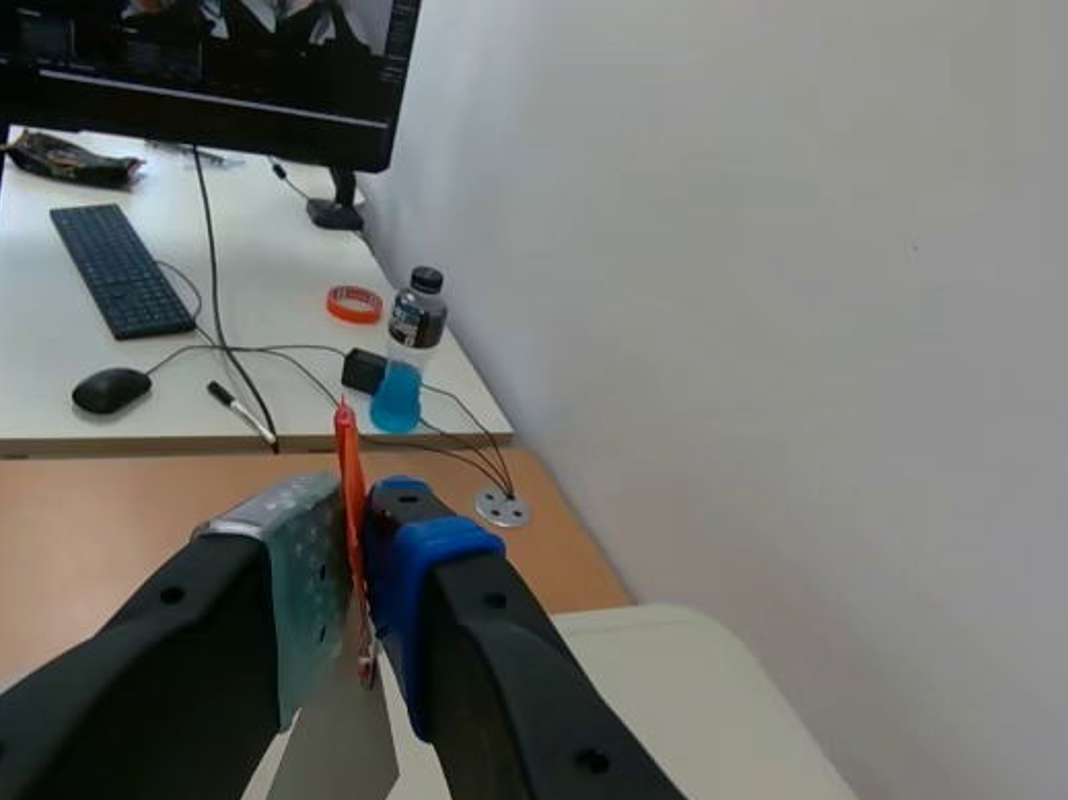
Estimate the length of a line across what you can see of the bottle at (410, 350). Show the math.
Physical size ≈ 22.5 cm
Endpoints: (392, 433), (429, 268)
Size in the image = √((429 − 392)² + (433 − 268)²) = 169 px
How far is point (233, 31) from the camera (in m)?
1.150
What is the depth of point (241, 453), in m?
1.000
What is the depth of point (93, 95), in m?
1.156
